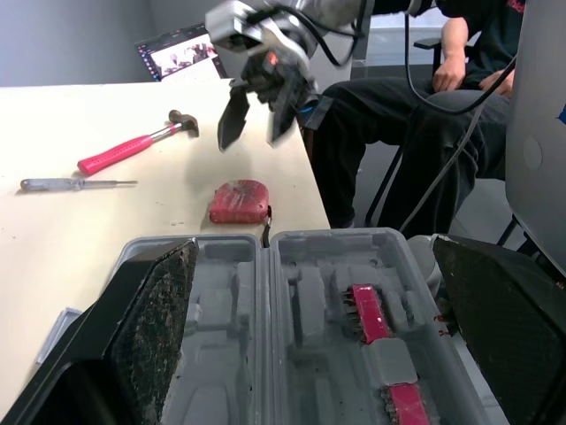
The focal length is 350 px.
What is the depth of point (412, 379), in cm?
20.6
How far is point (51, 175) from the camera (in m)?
0.42
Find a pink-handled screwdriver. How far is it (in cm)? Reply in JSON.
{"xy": [181, 121], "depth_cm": 50.3}
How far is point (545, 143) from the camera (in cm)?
19.9
